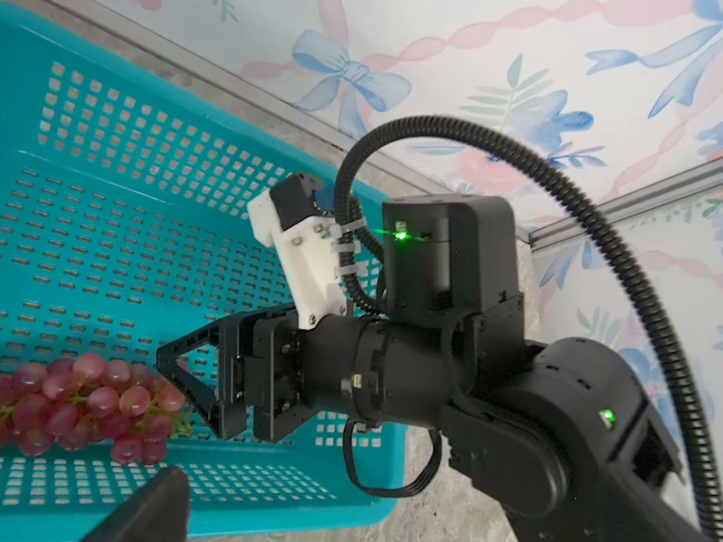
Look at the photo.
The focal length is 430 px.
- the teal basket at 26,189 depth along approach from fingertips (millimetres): 234
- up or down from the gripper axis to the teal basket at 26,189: down
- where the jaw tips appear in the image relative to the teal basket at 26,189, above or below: below
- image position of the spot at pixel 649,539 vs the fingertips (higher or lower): lower
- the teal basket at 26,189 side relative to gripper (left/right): left
